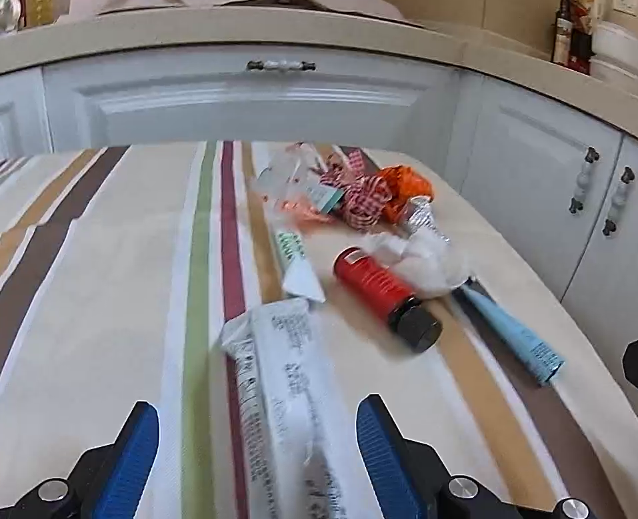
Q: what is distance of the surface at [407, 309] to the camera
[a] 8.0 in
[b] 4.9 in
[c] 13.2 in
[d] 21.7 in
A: [a] 8.0 in
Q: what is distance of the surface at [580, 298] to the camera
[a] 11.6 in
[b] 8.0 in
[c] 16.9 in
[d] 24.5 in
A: [d] 24.5 in
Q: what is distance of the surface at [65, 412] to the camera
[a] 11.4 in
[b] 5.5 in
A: [b] 5.5 in
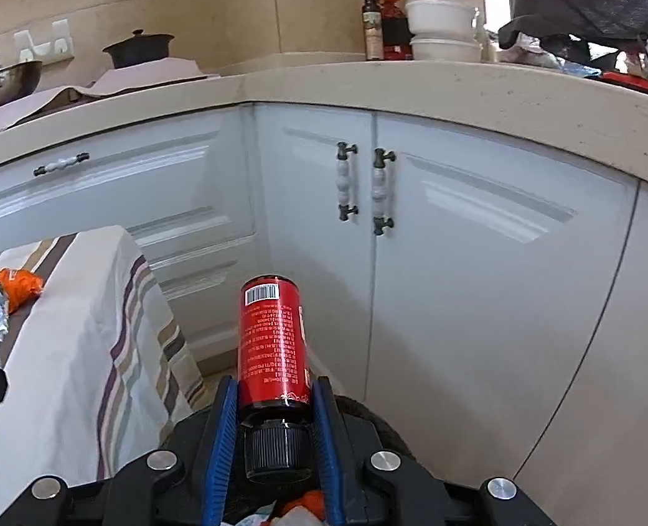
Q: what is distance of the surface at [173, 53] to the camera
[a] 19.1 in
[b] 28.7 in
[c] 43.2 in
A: [c] 43.2 in
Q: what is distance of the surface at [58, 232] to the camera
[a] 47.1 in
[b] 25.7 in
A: [b] 25.7 in
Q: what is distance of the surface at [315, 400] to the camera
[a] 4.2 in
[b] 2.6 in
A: [a] 4.2 in
